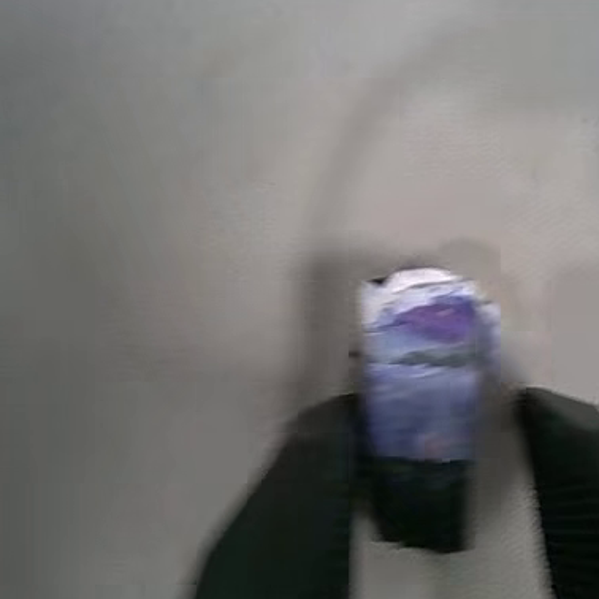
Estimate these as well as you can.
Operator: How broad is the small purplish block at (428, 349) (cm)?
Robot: 1.7
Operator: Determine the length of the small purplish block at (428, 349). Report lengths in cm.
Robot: 4.1
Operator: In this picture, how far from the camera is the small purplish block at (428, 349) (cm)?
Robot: 8.9
